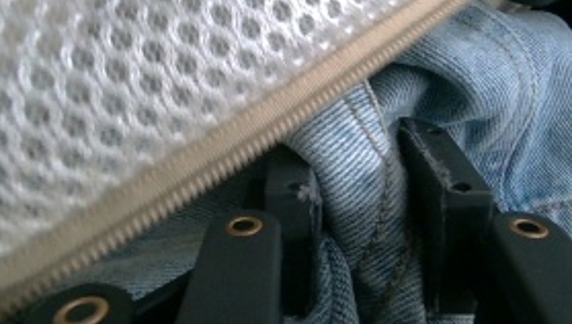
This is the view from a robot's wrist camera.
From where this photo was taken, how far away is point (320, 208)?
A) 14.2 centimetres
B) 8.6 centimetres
B)
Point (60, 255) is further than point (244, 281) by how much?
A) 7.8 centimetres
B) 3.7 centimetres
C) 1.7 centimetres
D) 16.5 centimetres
B)
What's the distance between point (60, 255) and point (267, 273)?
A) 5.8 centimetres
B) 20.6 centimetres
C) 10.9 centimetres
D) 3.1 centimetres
A)
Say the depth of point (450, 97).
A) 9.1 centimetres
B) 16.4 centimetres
A)
